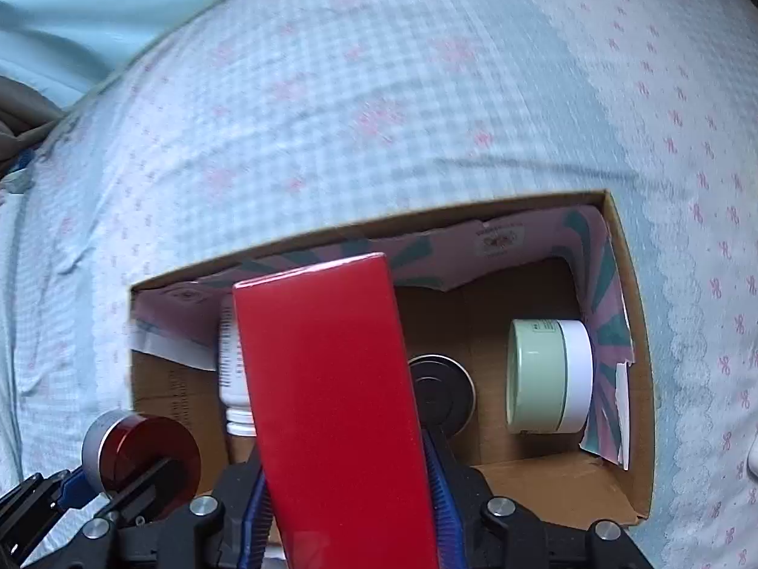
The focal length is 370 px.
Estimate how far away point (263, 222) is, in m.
0.296
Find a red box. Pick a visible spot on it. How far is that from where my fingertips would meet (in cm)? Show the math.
Where the fingertips would meet: pixel (352, 443), depth ≈ 12.9 cm
Red box: pixel (333, 403), depth ≈ 7.9 cm
Ahead = object depth − fingertip depth = 7.9 − 12.9 = -5.0 cm
Right of the fingertips ≈ -0.4 cm
Down from the fingertips ≈ -2.3 cm
Total distance = √(ahead² + right² + down²) = √((-5.0)² + (-0.4)² + (-2.3)²) = 5.5 cm
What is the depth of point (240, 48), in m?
0.323
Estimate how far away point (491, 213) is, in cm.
15.5
